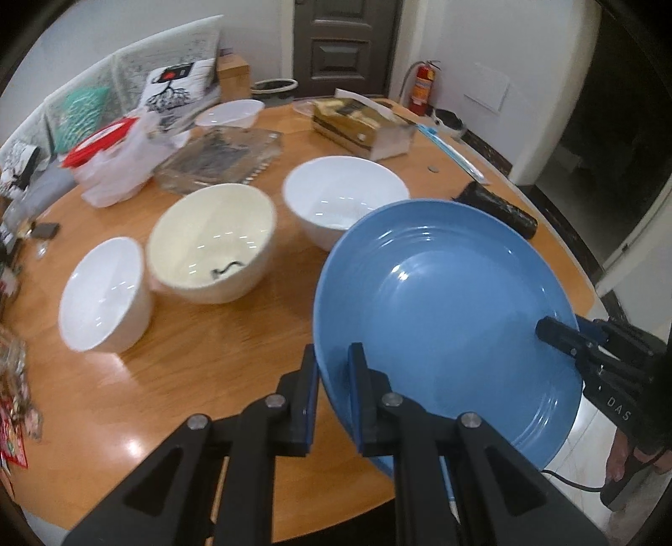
From the viewpoint of this photo, point (350, 120) is 33.7 cm away.
The camera is separated from point (265, 353) by 20.9 cm.
Point (410, 87) is more remote from the camera than point (154, 353) by 138.1 cm.
Looking through the camera, point (400, 78) is about 159.4 cm away.
Along the camera's viewing axis, point (423, 104) is 159.6 cm out.
The depth at point (344, 263) is 14.9 cm.
